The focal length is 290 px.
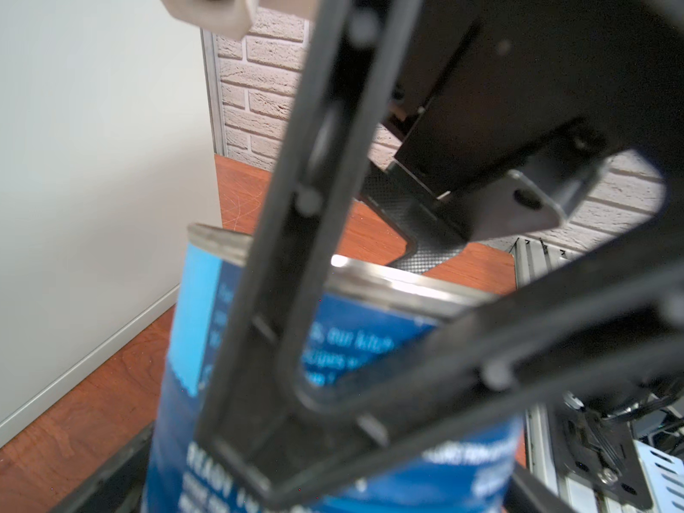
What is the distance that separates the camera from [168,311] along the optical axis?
0.336 m

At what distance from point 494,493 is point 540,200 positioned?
0.221ft

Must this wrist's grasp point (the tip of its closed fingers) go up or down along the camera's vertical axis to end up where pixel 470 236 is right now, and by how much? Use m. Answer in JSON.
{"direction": "up", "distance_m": 0.062}

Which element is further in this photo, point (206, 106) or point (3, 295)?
point (206, 106)

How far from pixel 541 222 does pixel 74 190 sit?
29.4cm

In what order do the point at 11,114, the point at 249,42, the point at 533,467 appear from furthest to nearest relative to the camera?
1. the point at 249,42
2. the point at 533,467
3. the point at 11,114

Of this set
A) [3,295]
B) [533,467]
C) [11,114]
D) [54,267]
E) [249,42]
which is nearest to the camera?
[11,114]

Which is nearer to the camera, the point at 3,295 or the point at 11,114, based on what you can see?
the point at 11,114

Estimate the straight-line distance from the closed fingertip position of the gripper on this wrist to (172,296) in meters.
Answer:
0.318

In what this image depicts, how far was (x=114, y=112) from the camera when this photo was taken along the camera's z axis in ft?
0.709

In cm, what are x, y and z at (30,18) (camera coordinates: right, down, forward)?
(-18.8, -13.5, 15.8)

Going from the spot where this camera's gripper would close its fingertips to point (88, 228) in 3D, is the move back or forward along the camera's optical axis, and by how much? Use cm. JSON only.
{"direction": "forward", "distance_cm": 13.1}

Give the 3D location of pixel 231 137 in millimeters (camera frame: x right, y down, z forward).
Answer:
(-291, -287, 730)

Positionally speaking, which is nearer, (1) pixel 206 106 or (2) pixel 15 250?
(2) pixel 15 250

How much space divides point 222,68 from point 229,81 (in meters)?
0.028

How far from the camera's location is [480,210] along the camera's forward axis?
0.105 m

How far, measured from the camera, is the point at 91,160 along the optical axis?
0.692 feet

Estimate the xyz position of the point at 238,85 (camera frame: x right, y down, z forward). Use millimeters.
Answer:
(-242, -366, 652)

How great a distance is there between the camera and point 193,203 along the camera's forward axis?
1.064 feet

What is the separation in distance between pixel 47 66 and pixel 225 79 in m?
0.558

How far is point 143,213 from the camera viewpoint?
268 mm

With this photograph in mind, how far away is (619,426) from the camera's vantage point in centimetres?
32.4

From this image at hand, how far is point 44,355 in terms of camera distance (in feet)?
0.716

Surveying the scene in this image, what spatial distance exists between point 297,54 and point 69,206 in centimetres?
51.3

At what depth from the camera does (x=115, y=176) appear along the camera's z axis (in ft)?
0.761

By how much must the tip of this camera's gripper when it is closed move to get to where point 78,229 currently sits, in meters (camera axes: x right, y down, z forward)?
(-0.207, -0.076, 0.124)

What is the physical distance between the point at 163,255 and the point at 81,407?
156 mm
